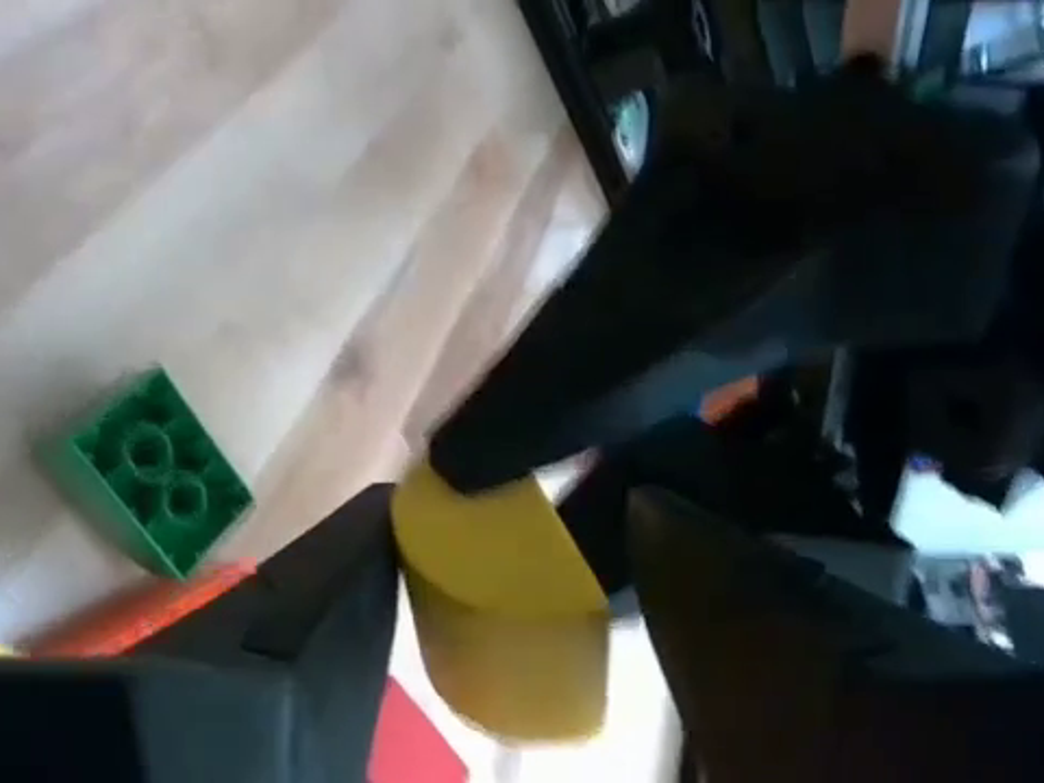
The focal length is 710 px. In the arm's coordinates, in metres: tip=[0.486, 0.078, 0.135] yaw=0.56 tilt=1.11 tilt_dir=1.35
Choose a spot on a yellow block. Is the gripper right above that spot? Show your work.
Yellow block: at (507, 601)
Where the gripper would land: (83, 562)
Error right in the picture ≈ -0.022 m (measured parallel to the ground, though from here the point appears right of the landing spot)
Error up in the picture ≈ -0.013 m
Picture right, in the arm's axes = (cos(yaw), sin(yaw)) = (cos(0.56), sin(0.56)) = (0.847, 0.531)
Picture up, in the arm's axes = (-sin(yaw), cos(yaw)) = (-0.531, 0.847)
Move = error right × picture right + error up × picture up = -0.022 × (0.847, 0.531) + (-0.013) × (-0.531, 0.847) = (-0.012, -0.023) m
New position = tip + move = (0.486, 0.078) + (-0.012, -0.023) = (0.474, 0.055) m
Length of the move = √((-0.012)² + (-0.023)²) = 0.026 m
Lined up (within 0.02 m)? 0.026 ≥ 0.02, so no
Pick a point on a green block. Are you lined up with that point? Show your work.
Green block: at (135, 464)
Where the gripper would land: (83, 562)
Error right in the picture ≈ 0.000 m
Error up in the picture ≈ 0.024 m
Picture right, in the arm's axes = (cos(yaw), sin(yaw)) = (cos(0.56), sin(0.56)) = (0.847, 0.531)
Picture up, in the arm's axes = (-sin(yaw), cos(yaw)) = (-0.531, 0.847)
Move = error right × picture right + error up × picture up = 0.000 × (0.847, 0.531) + 0.024 × (-0.531, 0.847) = (-0.013, 0.020) m
New position = tip + move = (0.486, 0.078) + (-0.013, 0.020) = (0.473, 0.098) m
Length of the move = √((-0.013)² + 0.020²) = 0.024 m
Lined up (within 0.02 m)? 0.024 ≥ 0.02, so no
